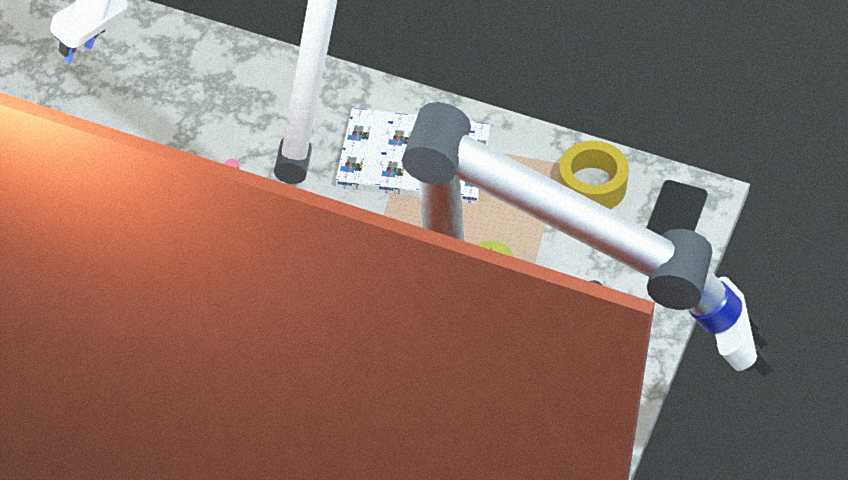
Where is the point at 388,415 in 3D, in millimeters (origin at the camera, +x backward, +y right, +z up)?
(-3191, -52, -258)

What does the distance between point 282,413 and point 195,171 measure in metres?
0.541

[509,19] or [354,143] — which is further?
[509,19]

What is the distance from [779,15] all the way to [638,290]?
1.493 meters

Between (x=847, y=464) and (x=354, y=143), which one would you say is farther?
(x=847, y=464)

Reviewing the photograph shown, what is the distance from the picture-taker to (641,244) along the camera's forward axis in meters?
2.880

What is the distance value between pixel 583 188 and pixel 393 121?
0.352 metres

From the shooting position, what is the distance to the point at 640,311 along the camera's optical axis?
9.058 ft

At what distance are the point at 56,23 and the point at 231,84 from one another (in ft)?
1.963

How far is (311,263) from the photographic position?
296.8 centimetres

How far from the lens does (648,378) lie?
3.334 m

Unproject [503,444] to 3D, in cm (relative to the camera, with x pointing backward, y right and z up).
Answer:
(-312.8, 11.5, -29.5)

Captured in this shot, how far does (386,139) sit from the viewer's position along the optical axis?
3.603 m

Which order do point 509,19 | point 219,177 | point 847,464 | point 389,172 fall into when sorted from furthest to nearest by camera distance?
point 509,19, point 847,464, point 389,172, point 219,177

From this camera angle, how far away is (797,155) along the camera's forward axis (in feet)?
14.765

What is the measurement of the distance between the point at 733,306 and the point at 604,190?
596 mm

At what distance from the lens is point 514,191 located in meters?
2.859

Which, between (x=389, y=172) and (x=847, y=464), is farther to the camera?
(x=847, y=464)

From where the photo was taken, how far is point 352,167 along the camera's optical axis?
356.6 cm

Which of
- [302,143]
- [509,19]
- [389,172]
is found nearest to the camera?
[302,143]

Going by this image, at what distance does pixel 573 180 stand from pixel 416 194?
0.257 meters

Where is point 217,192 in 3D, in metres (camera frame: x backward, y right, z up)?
(-2.927, -0.278, 0.064)

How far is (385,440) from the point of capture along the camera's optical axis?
3.248 meters
